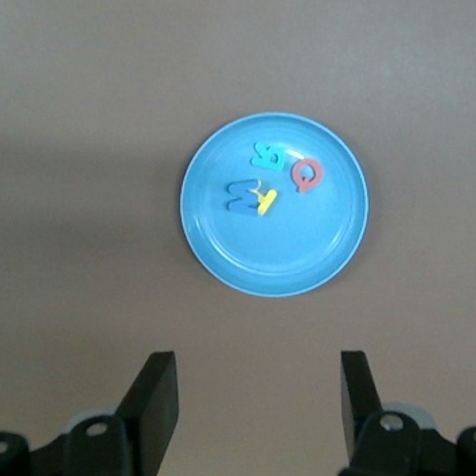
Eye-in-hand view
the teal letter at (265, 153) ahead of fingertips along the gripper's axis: 400 mm
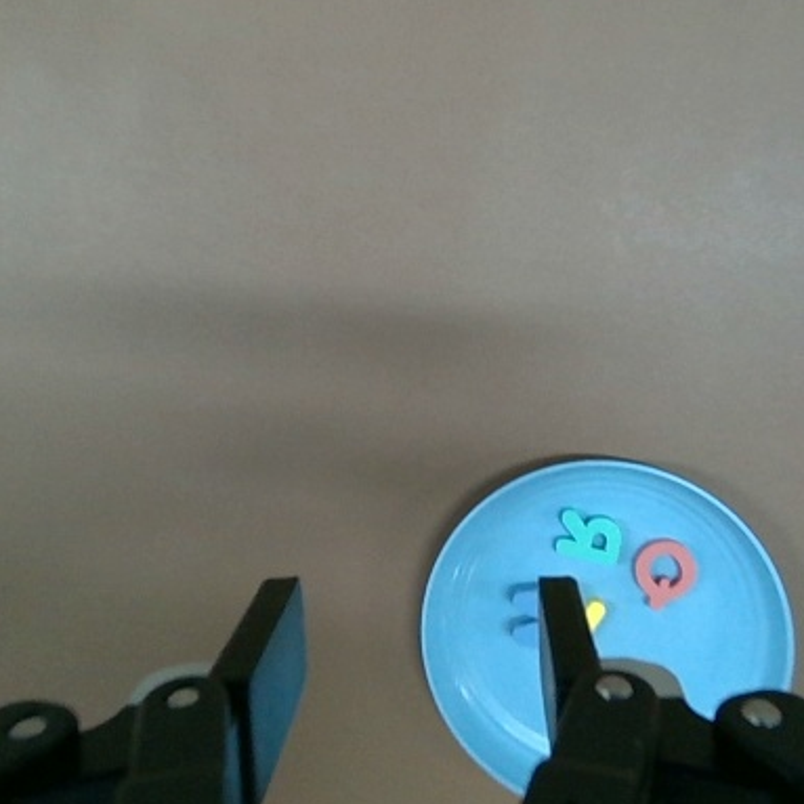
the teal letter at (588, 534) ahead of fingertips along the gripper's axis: 272 mm
